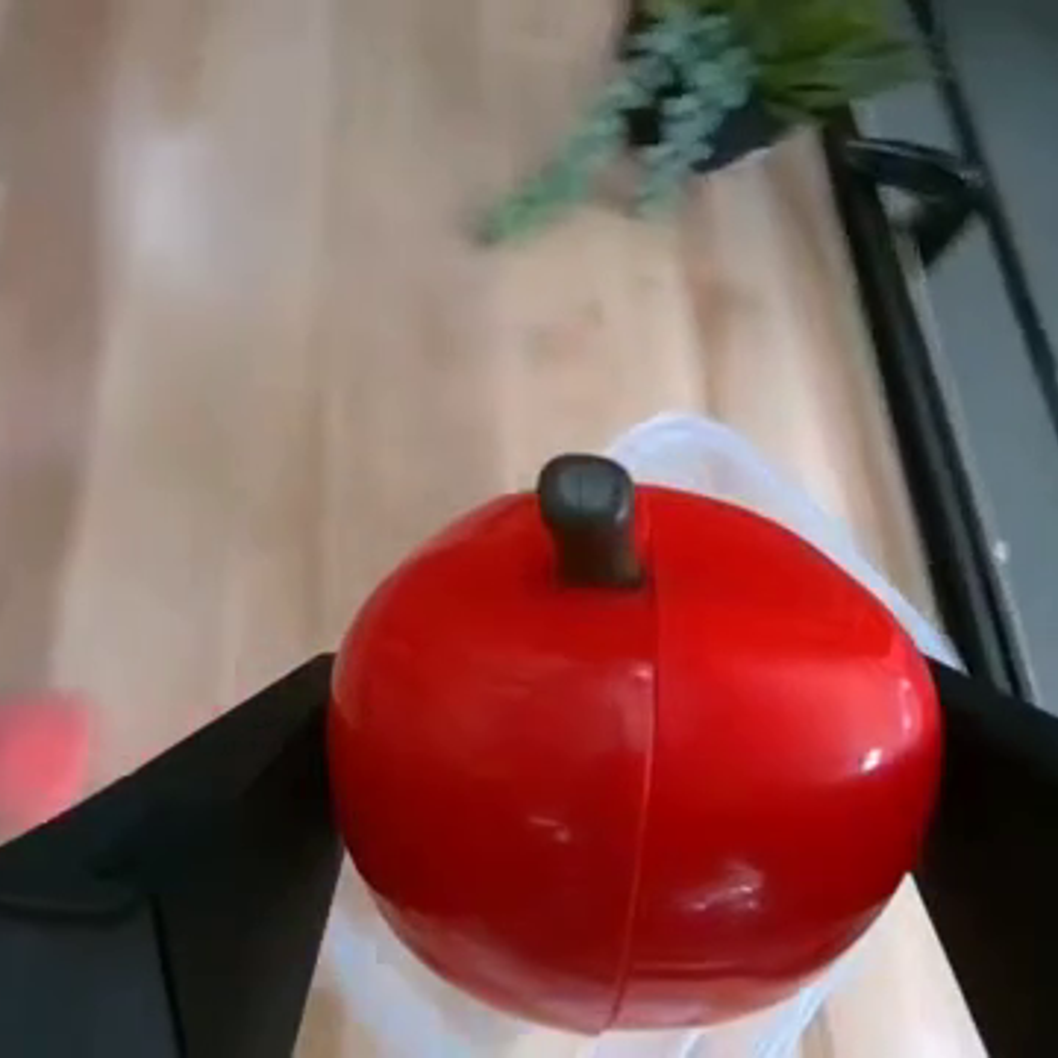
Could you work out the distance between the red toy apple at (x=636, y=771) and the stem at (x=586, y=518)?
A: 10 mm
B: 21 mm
B
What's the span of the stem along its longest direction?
11 mm.
